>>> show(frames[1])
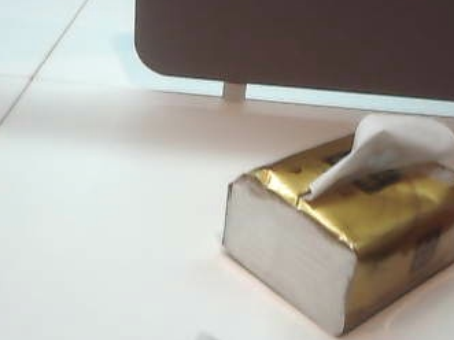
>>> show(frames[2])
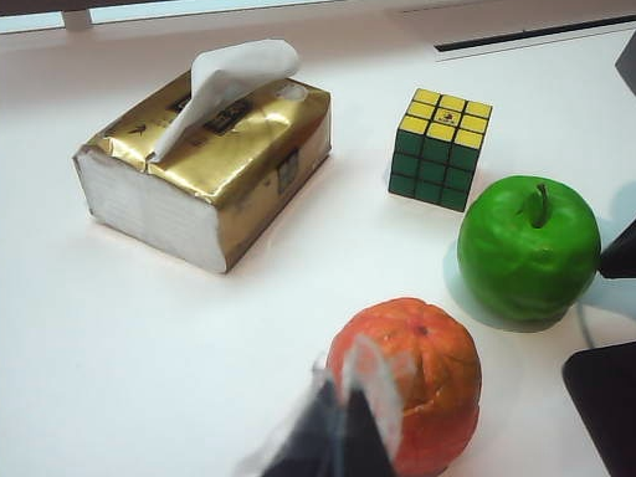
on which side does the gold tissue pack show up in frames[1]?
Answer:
right
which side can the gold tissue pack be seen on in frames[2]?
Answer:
left
